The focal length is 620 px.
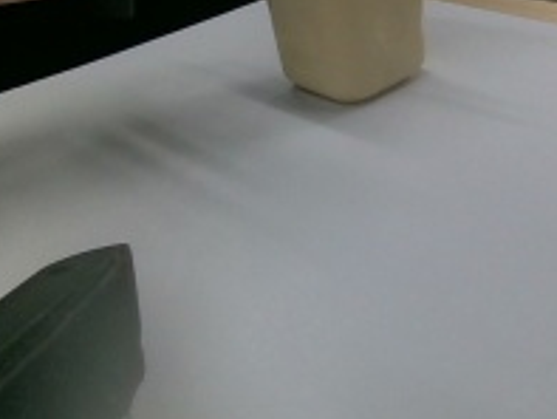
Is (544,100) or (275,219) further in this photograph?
(544,100)

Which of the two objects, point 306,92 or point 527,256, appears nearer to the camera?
point 527,256

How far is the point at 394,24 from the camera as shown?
385 millimetres

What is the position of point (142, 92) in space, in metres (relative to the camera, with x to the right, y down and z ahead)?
(-0.102, -0.091, 0.500)

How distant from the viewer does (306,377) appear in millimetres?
227

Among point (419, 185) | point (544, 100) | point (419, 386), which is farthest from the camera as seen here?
point (544, 100)

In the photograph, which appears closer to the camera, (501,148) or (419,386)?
(419,386)

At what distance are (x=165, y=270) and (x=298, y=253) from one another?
0.06 meters

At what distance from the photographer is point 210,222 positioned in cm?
32.6

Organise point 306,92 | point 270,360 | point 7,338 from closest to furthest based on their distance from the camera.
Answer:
point 7,338 → point 270,360 → point 306,92

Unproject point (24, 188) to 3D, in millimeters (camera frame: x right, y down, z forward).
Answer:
(-152, -13, 402)

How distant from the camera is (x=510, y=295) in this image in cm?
23.5

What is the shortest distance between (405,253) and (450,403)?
0.08 metres

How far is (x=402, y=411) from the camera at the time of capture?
20.4cm

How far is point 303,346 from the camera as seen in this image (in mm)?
239

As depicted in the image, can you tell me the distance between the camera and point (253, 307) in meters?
0.27

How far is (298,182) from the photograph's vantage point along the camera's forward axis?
0.34 metres

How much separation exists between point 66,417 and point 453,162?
282 millimetres

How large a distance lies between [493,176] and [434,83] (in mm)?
126

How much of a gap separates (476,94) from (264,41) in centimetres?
22.6

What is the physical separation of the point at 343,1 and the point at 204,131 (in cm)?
12.4

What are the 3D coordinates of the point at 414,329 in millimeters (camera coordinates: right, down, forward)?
(53, 47, 232)

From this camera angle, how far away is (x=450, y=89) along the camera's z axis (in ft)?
1.30
